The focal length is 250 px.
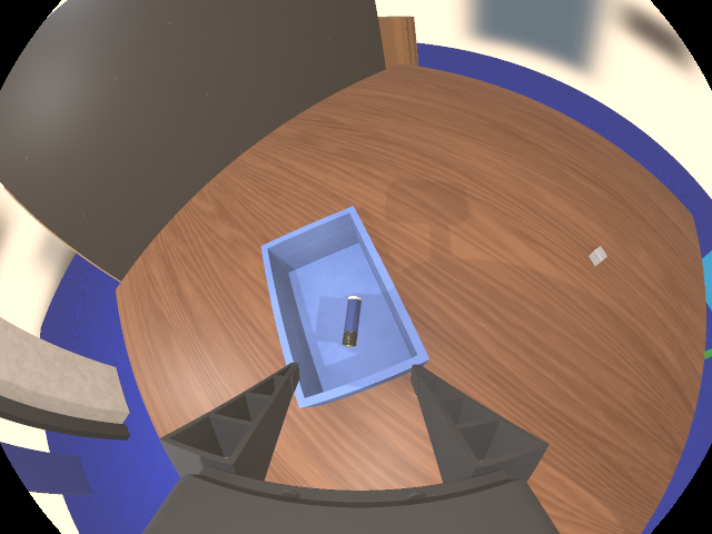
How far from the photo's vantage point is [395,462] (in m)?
0.181

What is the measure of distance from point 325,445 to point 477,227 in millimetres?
304

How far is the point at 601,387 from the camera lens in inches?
6.17

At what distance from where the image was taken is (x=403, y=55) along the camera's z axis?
52.99 inches

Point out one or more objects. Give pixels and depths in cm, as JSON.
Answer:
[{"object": "battery", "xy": [352, 322], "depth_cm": 24.0}, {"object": "cube", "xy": [597, 256], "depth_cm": 21.3}, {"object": "bin", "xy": [318, 309], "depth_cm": 26.7}]

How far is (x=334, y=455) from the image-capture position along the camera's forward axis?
193 millimetres

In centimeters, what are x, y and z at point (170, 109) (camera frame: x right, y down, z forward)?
(-38.9, -33.1, 34.0)

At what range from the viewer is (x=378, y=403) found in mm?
213

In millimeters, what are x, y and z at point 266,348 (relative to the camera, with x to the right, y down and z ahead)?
(-102, 93, 259)

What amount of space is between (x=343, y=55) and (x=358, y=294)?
72.7cm

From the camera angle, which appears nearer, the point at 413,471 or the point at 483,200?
the point at 413,471

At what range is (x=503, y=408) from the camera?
0.184 m

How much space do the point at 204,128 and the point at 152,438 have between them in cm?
162.2

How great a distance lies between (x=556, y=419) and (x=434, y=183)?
34.1 cm

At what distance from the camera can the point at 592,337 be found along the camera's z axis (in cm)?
18.7

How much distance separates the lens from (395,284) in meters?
0.269

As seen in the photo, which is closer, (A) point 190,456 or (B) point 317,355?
(A) point 190,456

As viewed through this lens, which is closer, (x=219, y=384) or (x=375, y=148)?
(x=219, y=384)
